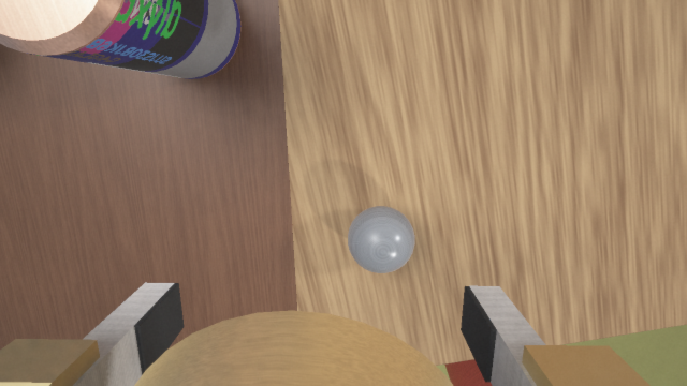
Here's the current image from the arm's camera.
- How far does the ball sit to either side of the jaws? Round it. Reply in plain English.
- I'd say 3cm to the right.
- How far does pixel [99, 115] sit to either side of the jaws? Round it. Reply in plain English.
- I'd say 16cm to the left.
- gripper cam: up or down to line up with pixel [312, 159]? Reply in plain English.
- Up, as the camera sees it.
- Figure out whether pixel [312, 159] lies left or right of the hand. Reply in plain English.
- I'm going with left.
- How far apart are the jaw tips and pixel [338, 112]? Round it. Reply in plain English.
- Estimated at 14cm.
